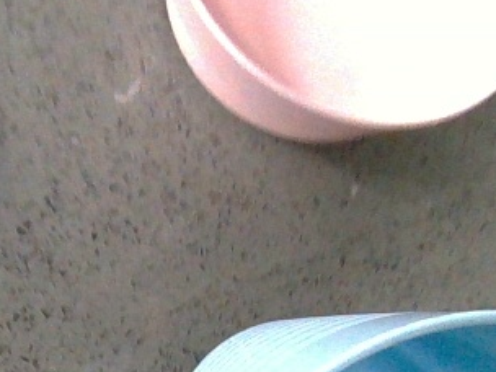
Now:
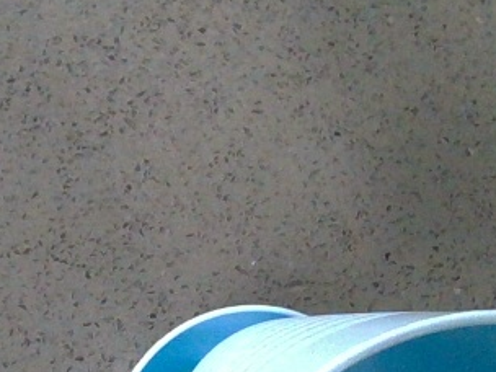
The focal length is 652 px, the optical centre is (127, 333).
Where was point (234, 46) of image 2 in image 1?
out of view
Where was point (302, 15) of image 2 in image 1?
out of view
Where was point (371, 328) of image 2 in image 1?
on the gripper
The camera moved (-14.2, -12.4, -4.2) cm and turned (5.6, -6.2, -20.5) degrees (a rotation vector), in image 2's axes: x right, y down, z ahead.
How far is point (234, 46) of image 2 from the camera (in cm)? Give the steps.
In image 1: out of view, so can't triangulate
Depth ≈ 26.4 cm
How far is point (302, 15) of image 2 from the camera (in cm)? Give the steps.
In image 1: out of view, so can't triangulate
Depth ≈ 27.0 cm
